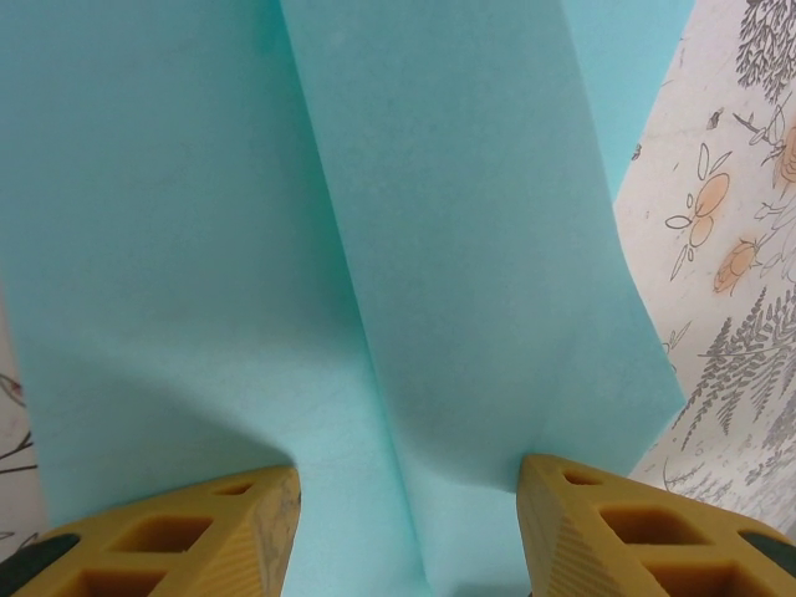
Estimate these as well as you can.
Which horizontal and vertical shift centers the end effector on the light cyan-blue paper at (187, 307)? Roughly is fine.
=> 3 centimetres to the left and 4 centimetres up
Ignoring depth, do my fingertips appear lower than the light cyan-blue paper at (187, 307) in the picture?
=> yes
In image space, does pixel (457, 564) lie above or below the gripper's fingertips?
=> below
